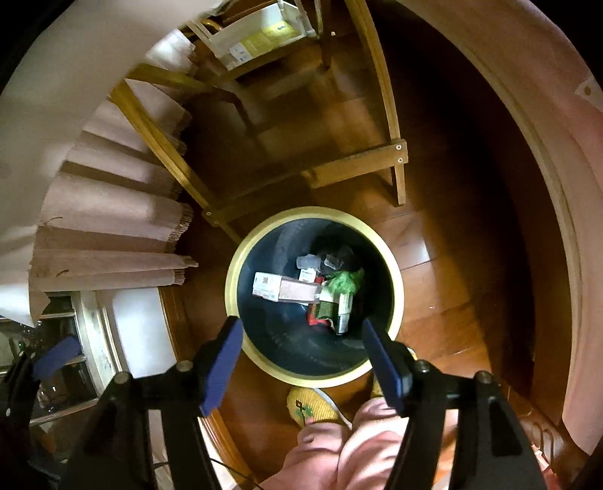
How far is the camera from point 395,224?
482 millimetres

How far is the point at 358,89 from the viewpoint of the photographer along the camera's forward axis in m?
0.527

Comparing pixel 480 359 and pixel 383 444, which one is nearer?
pixel 383 444

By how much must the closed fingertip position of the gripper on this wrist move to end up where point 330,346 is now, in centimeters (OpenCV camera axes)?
(5.2, 12.7, 28.4)

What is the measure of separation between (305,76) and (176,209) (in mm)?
568

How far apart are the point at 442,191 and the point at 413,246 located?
0.154m

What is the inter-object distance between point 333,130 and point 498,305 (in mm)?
616

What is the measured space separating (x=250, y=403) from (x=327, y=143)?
2.489 ft

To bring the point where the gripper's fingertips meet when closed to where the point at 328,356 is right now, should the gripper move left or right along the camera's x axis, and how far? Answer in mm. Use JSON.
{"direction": "right", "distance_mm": 43}

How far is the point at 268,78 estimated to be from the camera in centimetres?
60.6

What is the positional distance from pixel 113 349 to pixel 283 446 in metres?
0.562

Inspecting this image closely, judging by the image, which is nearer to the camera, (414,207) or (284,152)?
(414,207)

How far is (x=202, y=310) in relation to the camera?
2.015 feet

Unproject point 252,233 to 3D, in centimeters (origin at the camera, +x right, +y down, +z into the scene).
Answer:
(-6.8, -3.5, 30.8)

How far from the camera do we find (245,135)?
0.612 meters

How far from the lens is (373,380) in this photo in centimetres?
48.3

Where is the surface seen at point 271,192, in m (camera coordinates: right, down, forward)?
(-0.056, -0.124, 0.410)

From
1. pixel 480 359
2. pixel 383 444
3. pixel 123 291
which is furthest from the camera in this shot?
pixel 123 291

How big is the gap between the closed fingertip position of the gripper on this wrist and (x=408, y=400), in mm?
77

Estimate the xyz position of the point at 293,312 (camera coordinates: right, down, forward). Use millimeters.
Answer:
(-19, 114, 490)

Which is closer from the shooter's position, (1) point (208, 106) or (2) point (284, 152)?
(2) point (284, 152)

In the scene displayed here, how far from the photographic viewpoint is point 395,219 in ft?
1.580

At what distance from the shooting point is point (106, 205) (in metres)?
0.325

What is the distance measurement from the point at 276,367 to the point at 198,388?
0.259 metres

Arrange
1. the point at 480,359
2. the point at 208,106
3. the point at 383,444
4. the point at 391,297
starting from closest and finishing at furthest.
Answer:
the point at 391,297, the point at 383,444, the point at 480,359, the point at 208,106

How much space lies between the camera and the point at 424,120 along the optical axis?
0.464m

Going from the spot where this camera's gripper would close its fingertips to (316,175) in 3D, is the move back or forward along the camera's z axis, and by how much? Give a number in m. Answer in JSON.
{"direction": "forward", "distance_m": 0.256}
